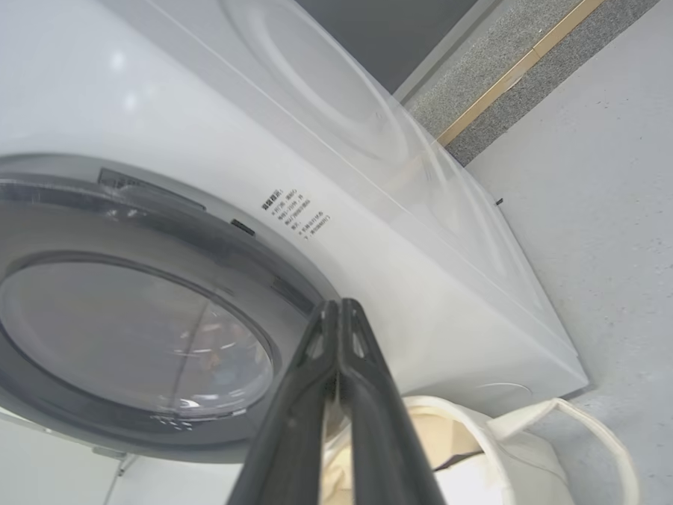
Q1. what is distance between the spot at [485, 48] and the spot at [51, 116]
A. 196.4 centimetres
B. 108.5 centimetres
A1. B

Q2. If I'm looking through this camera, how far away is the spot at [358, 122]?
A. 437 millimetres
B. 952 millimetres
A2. A

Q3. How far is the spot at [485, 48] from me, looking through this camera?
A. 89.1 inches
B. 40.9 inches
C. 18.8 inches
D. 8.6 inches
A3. B

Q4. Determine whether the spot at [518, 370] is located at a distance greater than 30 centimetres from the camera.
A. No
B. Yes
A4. B

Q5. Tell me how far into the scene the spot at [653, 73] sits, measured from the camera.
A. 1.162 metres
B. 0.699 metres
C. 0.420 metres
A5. B

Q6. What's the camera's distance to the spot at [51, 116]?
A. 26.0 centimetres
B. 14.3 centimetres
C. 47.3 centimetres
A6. A

